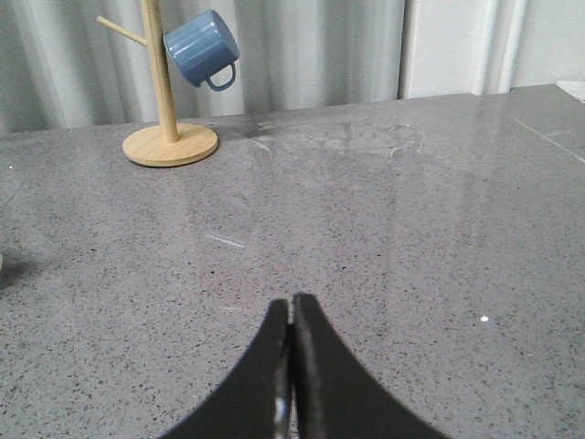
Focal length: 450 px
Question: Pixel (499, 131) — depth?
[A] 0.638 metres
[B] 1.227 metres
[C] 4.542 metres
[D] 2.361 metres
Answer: [A] 0.638 metres

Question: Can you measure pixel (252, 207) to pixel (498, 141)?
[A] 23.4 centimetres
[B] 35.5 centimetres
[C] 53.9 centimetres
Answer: [B] 35.5 centimetres

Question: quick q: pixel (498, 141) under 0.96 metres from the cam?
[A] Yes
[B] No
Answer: [A] Yes

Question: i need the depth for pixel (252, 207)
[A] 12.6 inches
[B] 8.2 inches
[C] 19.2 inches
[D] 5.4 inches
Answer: [C] 19.2 inches

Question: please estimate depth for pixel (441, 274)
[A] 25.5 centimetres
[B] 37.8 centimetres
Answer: [B] 37.8 centimetres

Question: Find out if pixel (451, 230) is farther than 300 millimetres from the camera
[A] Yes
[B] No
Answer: [A] Yes

